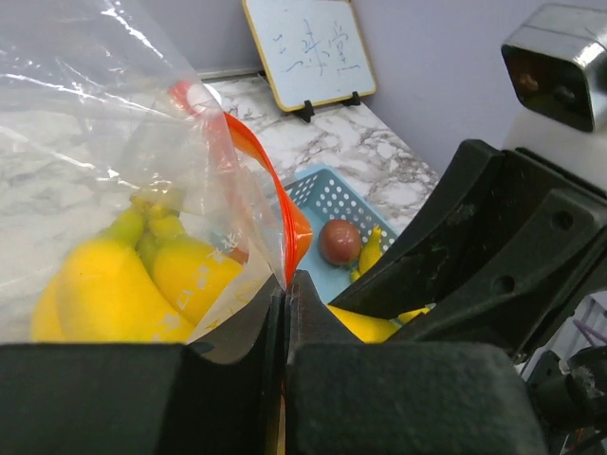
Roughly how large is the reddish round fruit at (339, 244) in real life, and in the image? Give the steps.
Physical size ≈ 6.0 cm
Endpoints: (339, 220), (339, 264)
Size in the image = 264 − 220 = 44 px
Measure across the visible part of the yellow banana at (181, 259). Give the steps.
Physical size ≈ 2.5 cm
Endpoints: (158, 288), (197, 241)
Size in the image = √((197 − 158)² + (288 − 241)²) = 61 px
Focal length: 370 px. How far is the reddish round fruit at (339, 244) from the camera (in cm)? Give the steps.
Depth = focal length × physical size / size in the image = 370 × 6.0 / 44 = 50.5 cm
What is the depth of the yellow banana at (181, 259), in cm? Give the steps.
Depth = focal length × physical size / size in the image = 370 × 2.5 / 61 = 15.2 cm
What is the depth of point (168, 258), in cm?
15.2
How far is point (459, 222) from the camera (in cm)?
18.6
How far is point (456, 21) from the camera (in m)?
0.692
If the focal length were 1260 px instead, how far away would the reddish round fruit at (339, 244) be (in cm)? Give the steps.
Depth = focal length × physical size / size in the image = 1260 × 6.0 / 44 = 171.8 cm
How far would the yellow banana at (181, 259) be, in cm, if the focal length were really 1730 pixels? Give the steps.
Depth = focal length × physical size / size in the image = 1730 × 2.5 / 61 = 70.9 cm
